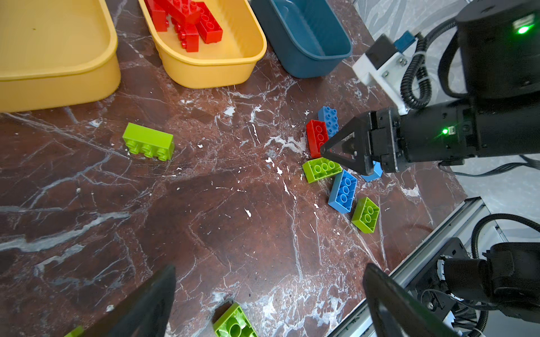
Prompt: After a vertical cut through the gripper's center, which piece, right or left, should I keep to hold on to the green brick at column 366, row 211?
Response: right

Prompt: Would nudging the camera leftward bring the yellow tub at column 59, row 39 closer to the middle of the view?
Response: yes

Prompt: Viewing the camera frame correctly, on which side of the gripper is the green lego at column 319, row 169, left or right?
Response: right

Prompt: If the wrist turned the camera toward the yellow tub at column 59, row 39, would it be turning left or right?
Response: left

